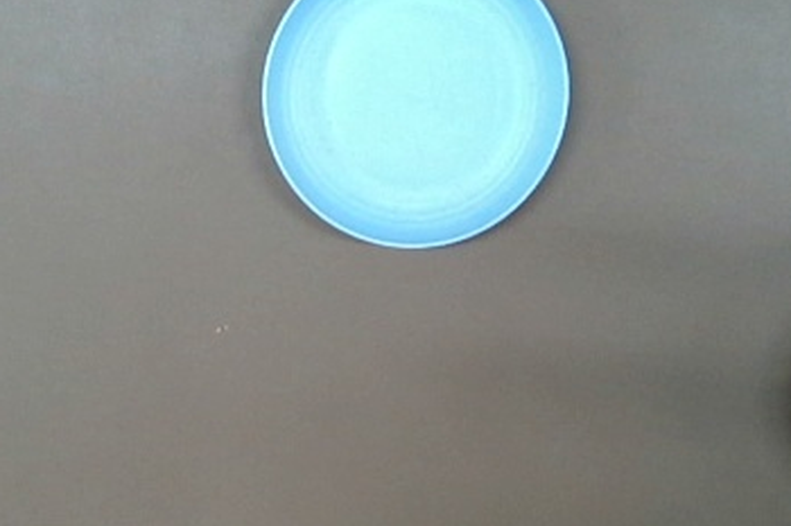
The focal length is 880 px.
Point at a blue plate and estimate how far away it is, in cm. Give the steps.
Location: (416, 73)
Opposite edges: (263, 93), (568, 93)
Apparent size = 568 − 263 = 305 px
Physical size ≈ 19.8 cm
Depth = focal length × physical size ÷ apparent size = 880 × 19.8 ÷ 305 = 57.1 cm
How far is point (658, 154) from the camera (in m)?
0.59
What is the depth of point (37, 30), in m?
0.60
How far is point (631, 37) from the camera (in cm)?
57.6
